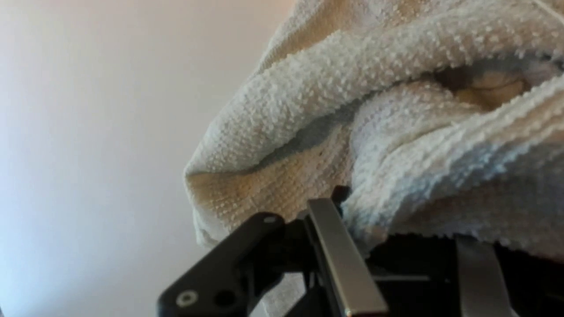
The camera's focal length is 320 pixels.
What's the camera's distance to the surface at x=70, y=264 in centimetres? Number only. 31.7
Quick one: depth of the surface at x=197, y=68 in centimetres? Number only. 21.3
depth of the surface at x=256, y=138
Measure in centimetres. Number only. 15.5
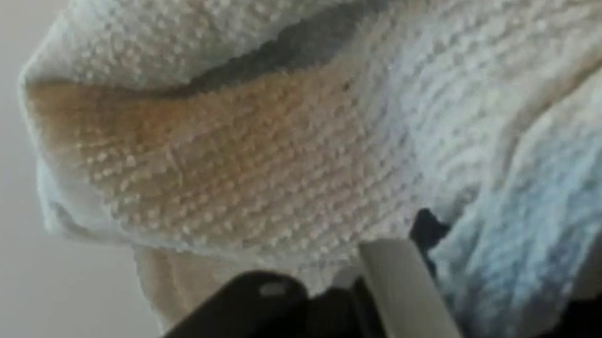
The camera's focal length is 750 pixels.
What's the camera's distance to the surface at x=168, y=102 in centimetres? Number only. 16.4
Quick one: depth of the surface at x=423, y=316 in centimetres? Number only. 10.4
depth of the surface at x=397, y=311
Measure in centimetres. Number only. 10.5
